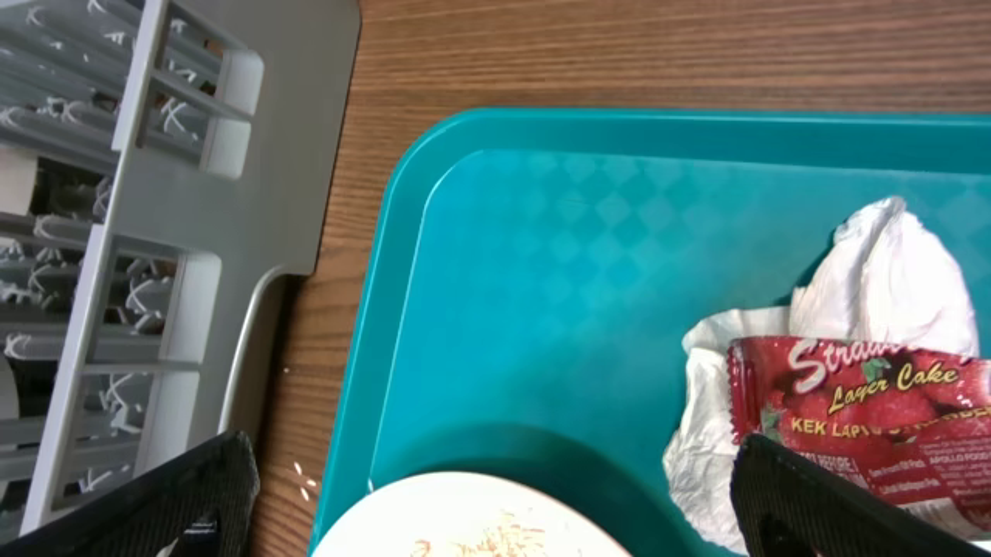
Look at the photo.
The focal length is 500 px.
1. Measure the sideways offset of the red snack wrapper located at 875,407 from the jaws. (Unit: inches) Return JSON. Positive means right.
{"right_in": 4.3}
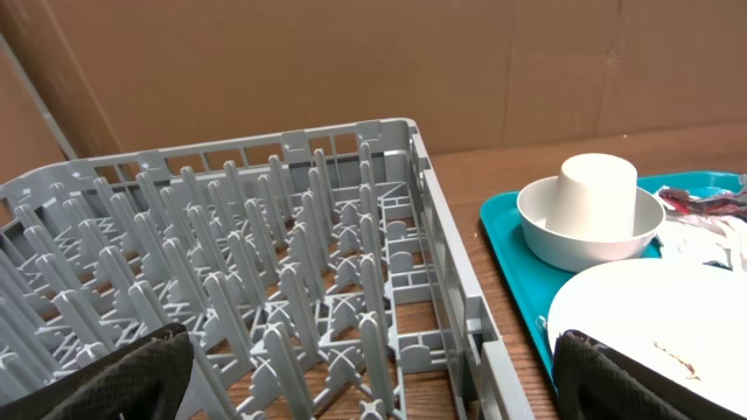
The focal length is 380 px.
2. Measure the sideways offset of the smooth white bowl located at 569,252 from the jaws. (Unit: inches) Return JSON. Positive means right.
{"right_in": 6.4}
